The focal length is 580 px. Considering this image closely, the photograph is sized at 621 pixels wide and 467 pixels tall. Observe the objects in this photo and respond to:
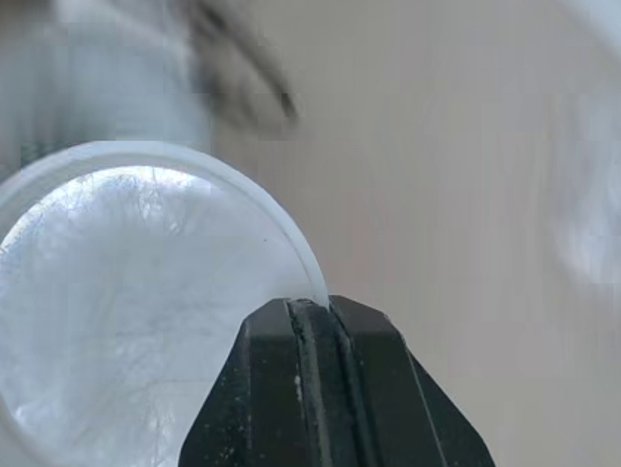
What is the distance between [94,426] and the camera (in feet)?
0.358

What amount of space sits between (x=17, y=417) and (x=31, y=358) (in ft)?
0.038

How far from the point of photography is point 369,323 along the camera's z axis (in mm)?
80

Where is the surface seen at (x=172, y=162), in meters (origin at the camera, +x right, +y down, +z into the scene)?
(-0.026, -0.013, 0.109)

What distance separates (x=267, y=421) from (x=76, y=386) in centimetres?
6.4

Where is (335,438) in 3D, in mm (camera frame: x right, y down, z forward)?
(3, 22, 62)

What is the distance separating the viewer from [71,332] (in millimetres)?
109

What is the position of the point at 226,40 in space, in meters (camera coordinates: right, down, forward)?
(-0.053, -0.119, 0.360)

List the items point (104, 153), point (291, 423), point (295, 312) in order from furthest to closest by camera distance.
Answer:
1. point (104, 153)
2. point (295, 312)
3. point (291, 423)

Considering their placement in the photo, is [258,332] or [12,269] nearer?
[258,332]

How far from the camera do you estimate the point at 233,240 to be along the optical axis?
4.38 inches

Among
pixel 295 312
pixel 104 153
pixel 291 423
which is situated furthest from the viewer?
pixel 104 153

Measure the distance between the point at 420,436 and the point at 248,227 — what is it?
59 millimetres

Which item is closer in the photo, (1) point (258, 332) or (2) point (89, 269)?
(1) point (258, 332)

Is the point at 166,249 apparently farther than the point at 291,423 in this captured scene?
Yes

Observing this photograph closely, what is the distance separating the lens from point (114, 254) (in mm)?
110

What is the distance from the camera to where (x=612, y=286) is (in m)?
0.516

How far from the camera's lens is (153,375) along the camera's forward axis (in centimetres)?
11.2

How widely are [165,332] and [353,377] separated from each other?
5.6 centimetres

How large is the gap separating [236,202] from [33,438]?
0.060m

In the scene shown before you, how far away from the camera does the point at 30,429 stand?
0.106m

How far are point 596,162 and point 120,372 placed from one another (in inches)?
22.01

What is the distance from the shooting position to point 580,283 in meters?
0.535
